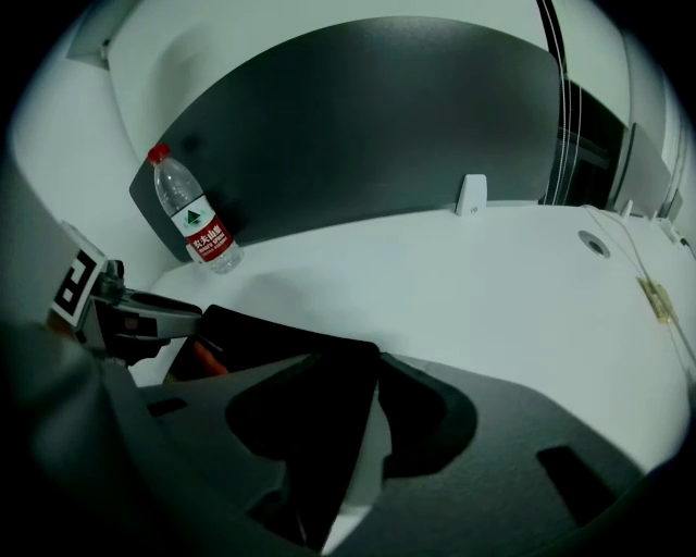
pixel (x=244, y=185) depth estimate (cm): 20
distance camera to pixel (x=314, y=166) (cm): 19
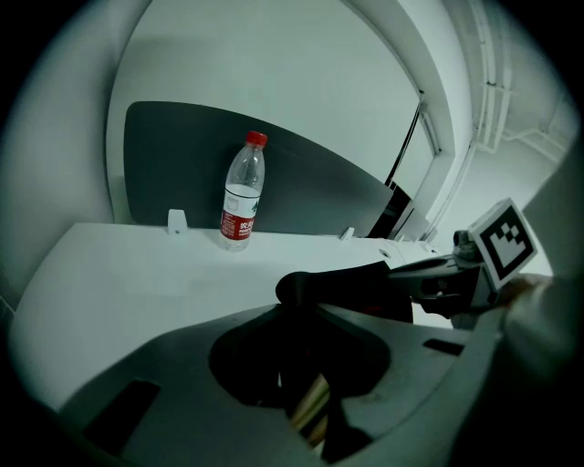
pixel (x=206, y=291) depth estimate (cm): 19
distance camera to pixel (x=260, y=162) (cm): 21
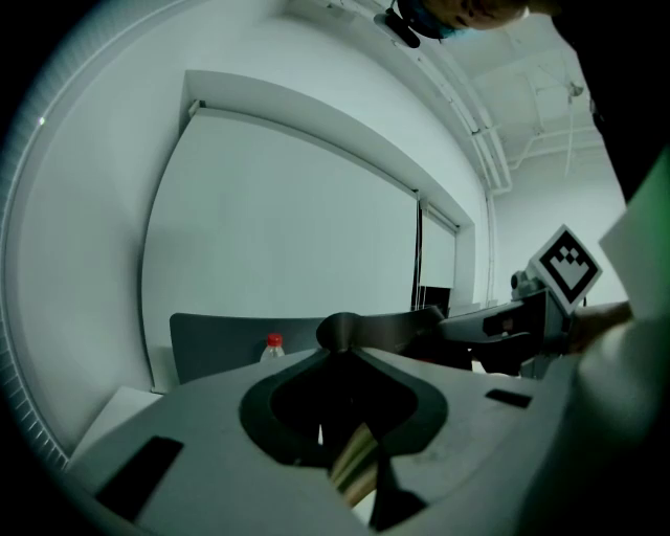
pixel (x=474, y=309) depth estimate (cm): 102
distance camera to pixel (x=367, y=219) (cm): 74
